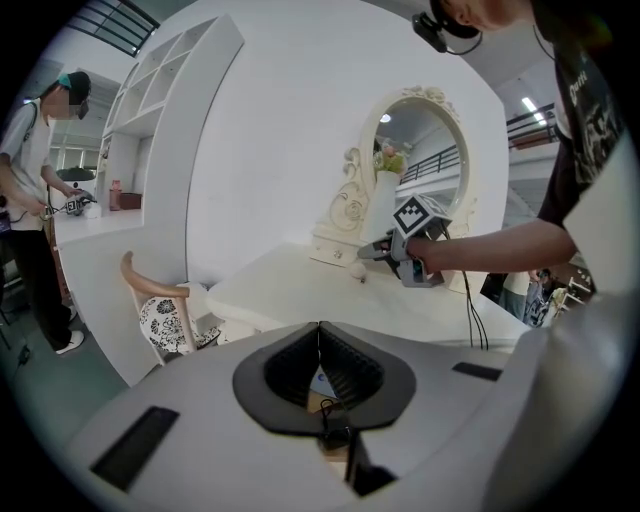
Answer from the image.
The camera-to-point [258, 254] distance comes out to 644mm.
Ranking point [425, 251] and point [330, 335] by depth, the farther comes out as point [425, 251].
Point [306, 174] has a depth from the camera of 552mm.
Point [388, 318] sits 257mm from the camera.
